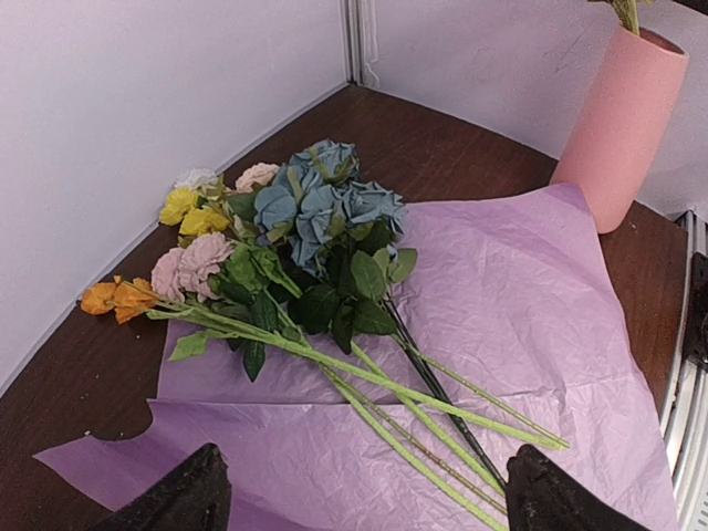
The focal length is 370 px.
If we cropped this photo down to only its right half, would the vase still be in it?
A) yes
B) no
A)
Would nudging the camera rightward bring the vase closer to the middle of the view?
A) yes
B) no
A)
